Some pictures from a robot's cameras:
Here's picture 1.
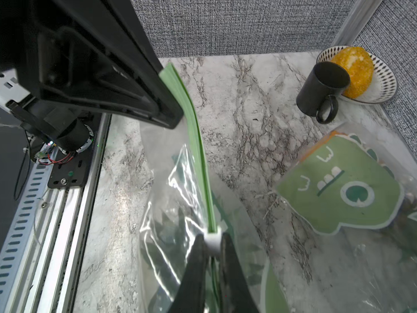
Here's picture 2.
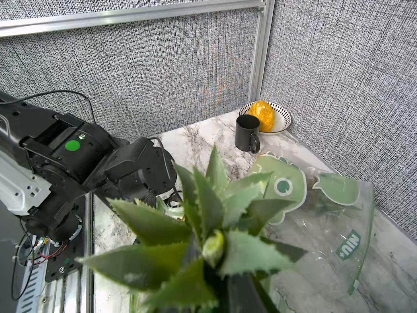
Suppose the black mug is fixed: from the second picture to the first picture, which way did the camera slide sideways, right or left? Left
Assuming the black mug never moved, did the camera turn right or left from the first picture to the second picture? Right
